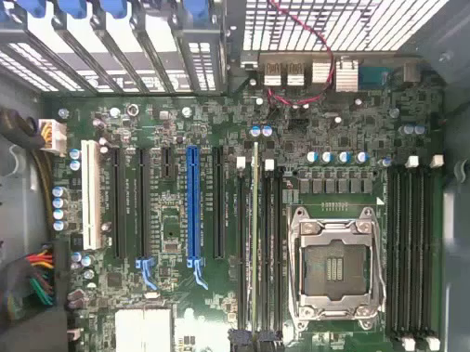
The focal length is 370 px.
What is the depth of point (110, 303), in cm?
30.4
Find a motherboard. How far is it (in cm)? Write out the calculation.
Position in the image: (215, 215)
Edge pixels: (66, 238), (441, 237)
Size in the image = √((441 - 66)² + (238 - 237)²) = 375 px
Actual size ≈ 31.2 cm
Distance = focal length × actual size / size in the image = 370 × 31.2 / 375 = 30.8 cm
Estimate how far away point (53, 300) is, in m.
0.280
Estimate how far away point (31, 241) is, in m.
0.279
